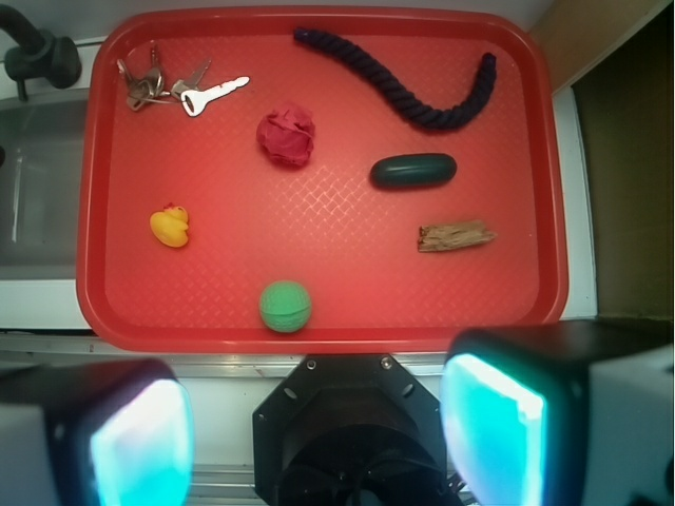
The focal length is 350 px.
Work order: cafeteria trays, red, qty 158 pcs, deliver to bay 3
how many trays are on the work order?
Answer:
158 pcs
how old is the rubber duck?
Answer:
Can't tell its age from a photo.
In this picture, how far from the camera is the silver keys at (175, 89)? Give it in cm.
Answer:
29.6 cm
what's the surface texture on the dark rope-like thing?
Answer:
Twisted, spiral ridges
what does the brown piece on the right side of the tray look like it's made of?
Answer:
Wood, or bark
